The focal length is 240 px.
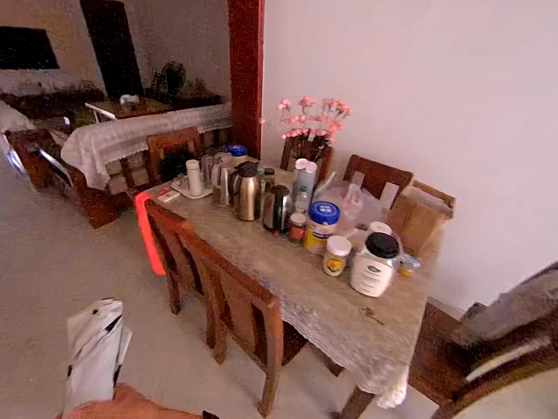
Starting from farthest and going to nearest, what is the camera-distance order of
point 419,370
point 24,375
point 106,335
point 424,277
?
1. point 419,370
2. point 424,277
3. point 24,375
4. point 106,335

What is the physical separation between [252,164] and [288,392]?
1.163m

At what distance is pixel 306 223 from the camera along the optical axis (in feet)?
3.528

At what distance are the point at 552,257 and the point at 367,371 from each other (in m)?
0.792

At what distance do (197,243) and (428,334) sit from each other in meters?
1.220

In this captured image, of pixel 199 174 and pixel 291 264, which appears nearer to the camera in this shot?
pixel 291 264

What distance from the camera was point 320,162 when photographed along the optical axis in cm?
128.1

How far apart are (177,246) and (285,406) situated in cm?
94.6

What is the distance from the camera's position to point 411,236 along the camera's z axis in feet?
3.396

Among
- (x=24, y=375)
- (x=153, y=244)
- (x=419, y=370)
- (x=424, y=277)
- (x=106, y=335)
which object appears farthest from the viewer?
(x=419, y=370)

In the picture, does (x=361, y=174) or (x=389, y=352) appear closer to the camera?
(x=389, y=352)

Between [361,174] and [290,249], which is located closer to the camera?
[290,249]

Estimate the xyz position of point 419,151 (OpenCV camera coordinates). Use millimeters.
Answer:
(715, -295, 1236)

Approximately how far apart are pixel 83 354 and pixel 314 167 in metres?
1.064

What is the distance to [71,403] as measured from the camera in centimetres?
30.3

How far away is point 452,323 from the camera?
1.095 metres

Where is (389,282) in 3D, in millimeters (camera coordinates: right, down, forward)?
(393, 262, 866)

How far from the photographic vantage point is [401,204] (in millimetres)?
1110

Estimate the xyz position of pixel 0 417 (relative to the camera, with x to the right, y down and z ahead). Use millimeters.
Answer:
(-622, 465, 542)

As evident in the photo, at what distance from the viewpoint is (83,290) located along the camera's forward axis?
0.961 meters

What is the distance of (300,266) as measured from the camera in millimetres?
1037

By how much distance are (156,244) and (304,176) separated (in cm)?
76.1

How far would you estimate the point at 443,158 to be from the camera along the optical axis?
3.641 feet
